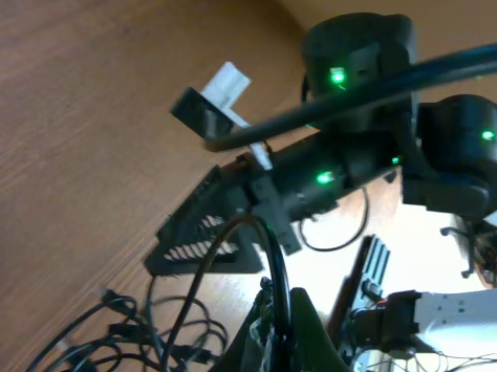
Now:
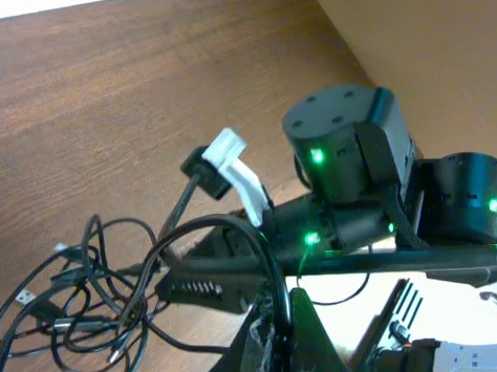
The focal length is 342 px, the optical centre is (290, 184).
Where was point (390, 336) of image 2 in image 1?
[363, 296]
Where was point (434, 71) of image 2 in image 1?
hidden
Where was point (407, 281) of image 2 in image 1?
[372, 237]
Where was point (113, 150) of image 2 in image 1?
[10, 153]
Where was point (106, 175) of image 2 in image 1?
[6, 185]
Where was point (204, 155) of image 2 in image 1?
moved
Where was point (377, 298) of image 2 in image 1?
[344, 259]
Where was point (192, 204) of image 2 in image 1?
[124, 201]
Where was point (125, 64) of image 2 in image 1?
[3, 45]
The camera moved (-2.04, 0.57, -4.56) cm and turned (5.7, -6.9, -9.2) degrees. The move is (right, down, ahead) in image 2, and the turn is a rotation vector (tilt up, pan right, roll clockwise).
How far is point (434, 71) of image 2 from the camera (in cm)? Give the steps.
In image 1: hidden, so can't triangulate
Depth ≈ 80.5 cm
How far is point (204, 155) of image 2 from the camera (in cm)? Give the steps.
In image 1: it moved, so can't triangulate
Depth ≈ 25.8 cm
